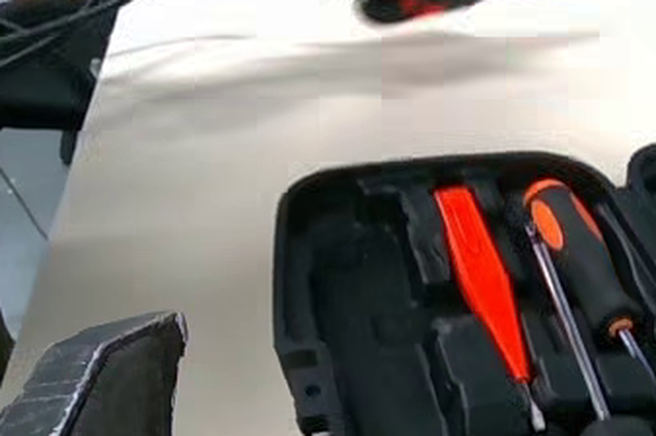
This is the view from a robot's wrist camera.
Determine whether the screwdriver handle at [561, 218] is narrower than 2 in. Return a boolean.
true

